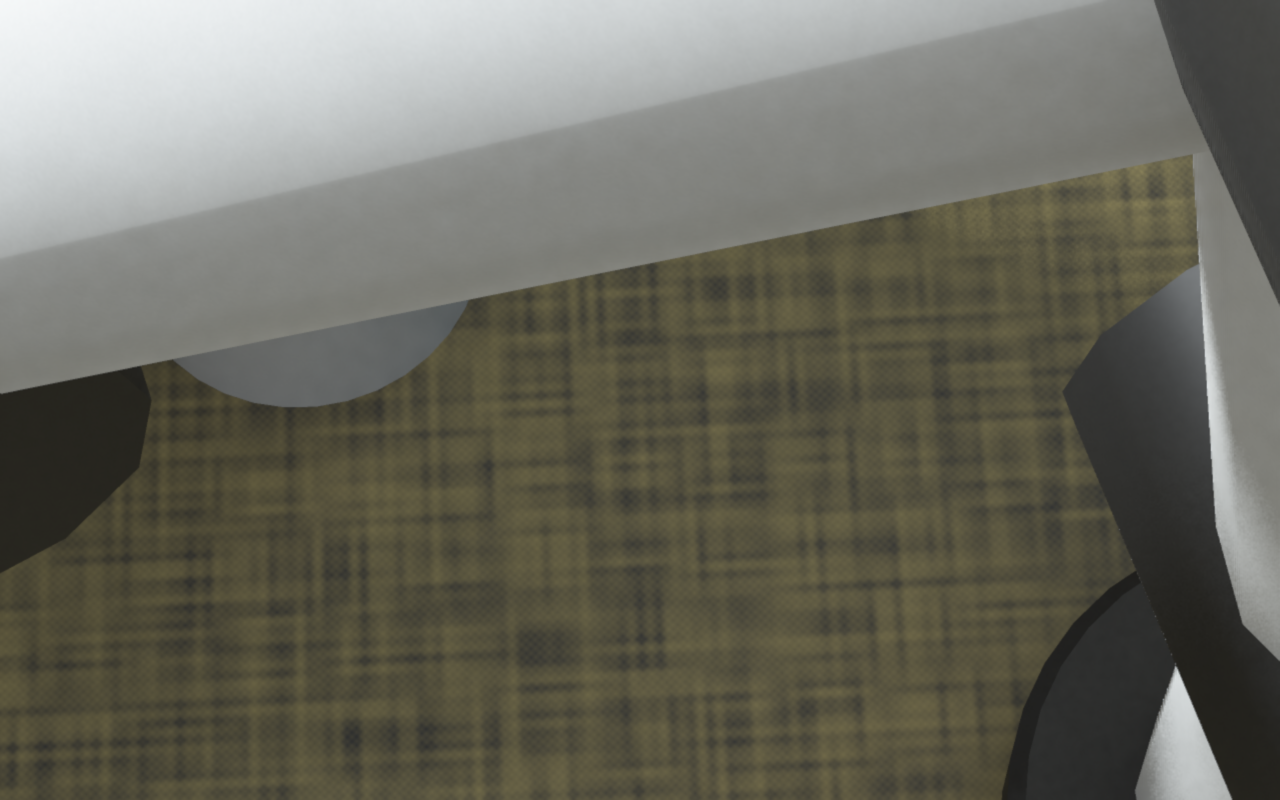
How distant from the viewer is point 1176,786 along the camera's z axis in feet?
2.548

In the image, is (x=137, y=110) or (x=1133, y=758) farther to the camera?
(x=1133, y=758)

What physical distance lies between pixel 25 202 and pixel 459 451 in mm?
440

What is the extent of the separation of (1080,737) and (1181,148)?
1.469ft

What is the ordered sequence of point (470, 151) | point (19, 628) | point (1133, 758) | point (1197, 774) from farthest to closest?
point (19, 628) → point (1133, 758) → point (1197, 774) → point (470, 151)

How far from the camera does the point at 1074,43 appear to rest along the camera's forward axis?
1.270 ft

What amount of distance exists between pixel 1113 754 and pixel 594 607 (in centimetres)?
13.3

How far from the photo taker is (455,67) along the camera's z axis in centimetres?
42.7

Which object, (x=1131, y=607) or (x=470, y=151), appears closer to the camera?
(x=470, y=151)

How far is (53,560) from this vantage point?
901mm

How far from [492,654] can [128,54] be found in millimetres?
450

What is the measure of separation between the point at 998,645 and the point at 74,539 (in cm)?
22.6

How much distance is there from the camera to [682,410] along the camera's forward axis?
2.993 feet

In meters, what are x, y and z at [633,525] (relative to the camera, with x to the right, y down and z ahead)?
(-0.002, 0.031, 0.901)

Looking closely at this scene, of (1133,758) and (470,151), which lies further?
(1133,758)

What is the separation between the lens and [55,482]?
1.848 ft

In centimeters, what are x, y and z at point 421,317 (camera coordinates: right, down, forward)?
(-5.3, -2.0, 89.7)

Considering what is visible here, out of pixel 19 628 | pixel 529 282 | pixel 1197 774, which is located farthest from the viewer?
pixel 19 628

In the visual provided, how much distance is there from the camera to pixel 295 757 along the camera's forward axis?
0.881 m

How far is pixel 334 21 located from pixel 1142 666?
0.455m

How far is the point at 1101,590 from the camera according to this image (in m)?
0.892

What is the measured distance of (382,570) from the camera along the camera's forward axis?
0.898 m

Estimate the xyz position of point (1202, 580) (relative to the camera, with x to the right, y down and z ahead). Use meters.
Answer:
(0.101, 0.032, 0.664)
